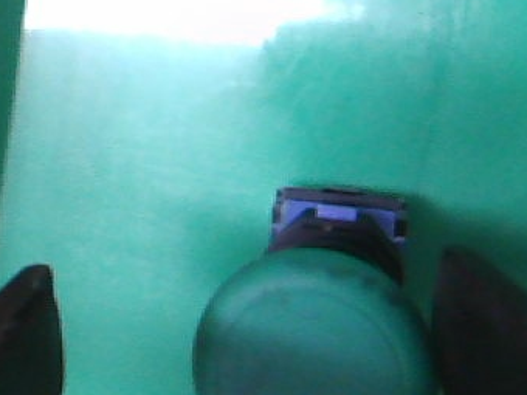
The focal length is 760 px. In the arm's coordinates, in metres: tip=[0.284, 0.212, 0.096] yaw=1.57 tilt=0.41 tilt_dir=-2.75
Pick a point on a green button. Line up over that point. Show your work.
Green button: at (316, 380)
Where the gripper would land: (257, 315)
Gap right in the image ≈ 0.009 m
Gap up in the image ≈ -0.008 m
Image right, in the arm's axes = (cos(yaw), sin(yaw)) = (cos(1.57), sin(1.57)) = (0.001, 1.000)
Image up, in the arm's axes = (-sin(yaw), cos(yaw)) = (-1.000, 0.001)
Move = gap right * image right + gap up * image up = 0.009 * (0.001, 1.000) + (-0.008) * (-1.000, 0.001) = (0.008, 0.009) m
Target = tip + move = (0.284, 0.212) + (0.008, 0.009) = (0.292, 0.221) m
Distance to move = sqrt(0.008^2 + 0.009^2) = 0.012 m
Already lined up (within 0.02 m)? 0.012 < 0.02, so yes
